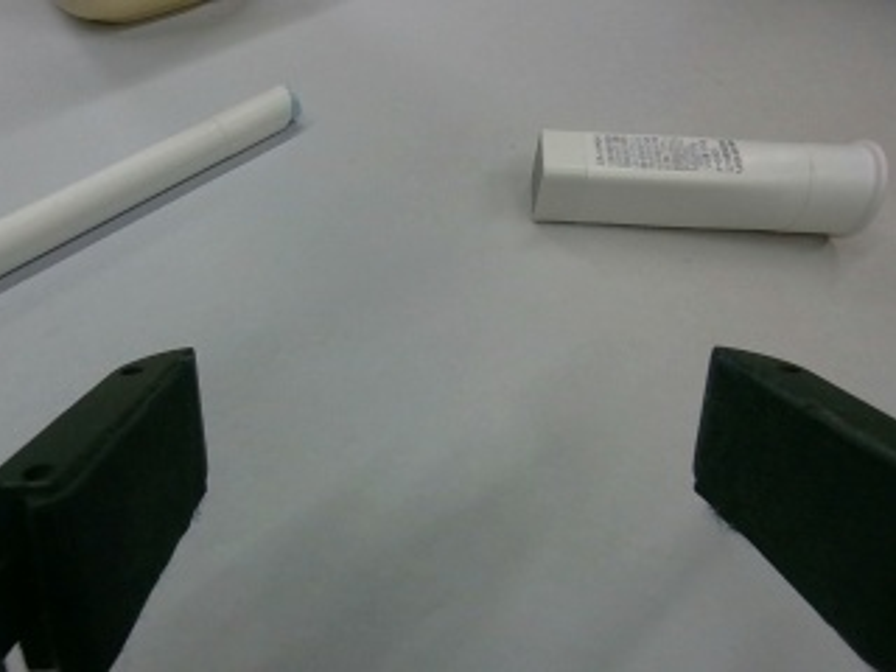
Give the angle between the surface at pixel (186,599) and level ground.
~0 degrees

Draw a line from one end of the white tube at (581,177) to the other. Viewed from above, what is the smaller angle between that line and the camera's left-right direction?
~4 degrees

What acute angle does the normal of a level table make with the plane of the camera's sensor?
~55 degrees

